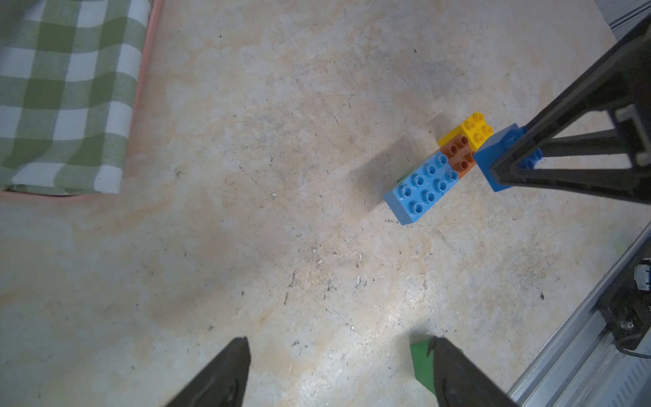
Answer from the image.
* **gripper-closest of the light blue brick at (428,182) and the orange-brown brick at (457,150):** the light blue brick
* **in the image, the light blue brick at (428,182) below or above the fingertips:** above
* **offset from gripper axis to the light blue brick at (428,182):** 8.3 cm to the right, 2.2 cm up
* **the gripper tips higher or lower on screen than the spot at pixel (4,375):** higher
